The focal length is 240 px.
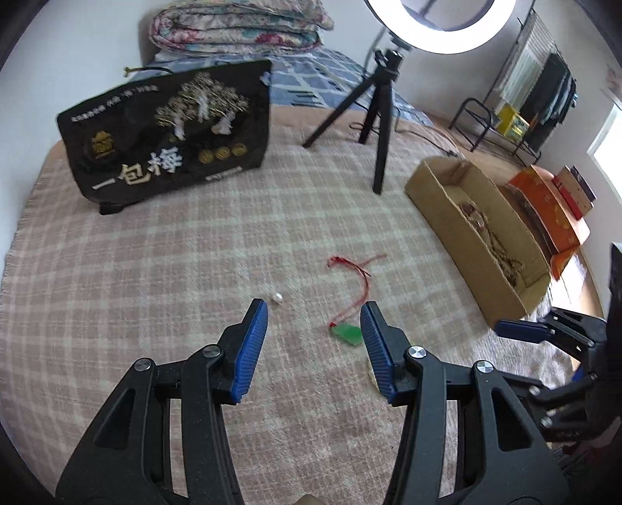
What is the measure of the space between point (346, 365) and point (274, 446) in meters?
0.095

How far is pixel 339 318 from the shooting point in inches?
8.28

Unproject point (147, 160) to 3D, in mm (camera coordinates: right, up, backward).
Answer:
(-174, 90, -199)

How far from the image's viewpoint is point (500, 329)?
0.508 ft

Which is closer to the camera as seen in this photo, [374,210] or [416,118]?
[374,210]

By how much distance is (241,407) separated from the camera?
15.0cm

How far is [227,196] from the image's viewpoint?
263 mm

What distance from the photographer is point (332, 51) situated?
1.077m

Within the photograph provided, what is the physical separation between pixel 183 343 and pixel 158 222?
13.4 centimetres

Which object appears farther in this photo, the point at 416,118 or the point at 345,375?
the point at 416,118

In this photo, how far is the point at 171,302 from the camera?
0.598ft

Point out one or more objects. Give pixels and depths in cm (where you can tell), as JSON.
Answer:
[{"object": "folded floral quilt", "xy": [237, 23]}, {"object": "bed", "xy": [295, 78], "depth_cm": 60.3}]

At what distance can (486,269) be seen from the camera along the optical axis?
0.751ft

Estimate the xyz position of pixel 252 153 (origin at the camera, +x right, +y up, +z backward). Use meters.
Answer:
(-0.070, 0.110, -0.267)

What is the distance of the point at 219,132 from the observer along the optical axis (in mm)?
226

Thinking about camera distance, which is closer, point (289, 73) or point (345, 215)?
point (345, 215)

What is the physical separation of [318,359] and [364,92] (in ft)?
1.050

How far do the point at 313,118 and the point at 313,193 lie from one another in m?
0.210
